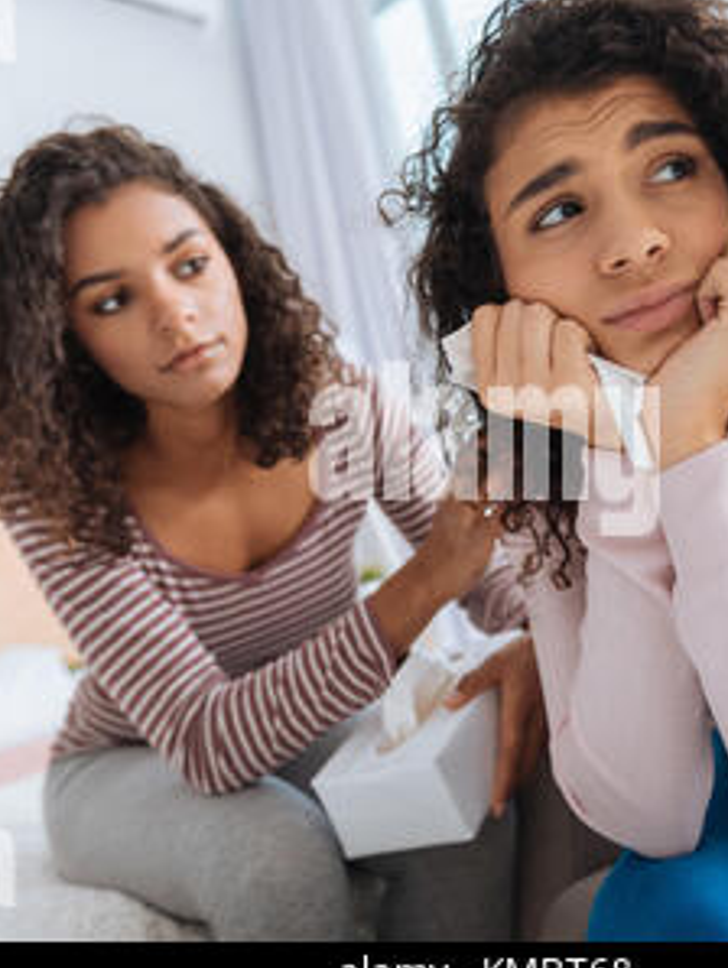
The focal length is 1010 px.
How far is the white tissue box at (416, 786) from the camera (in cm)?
74.9
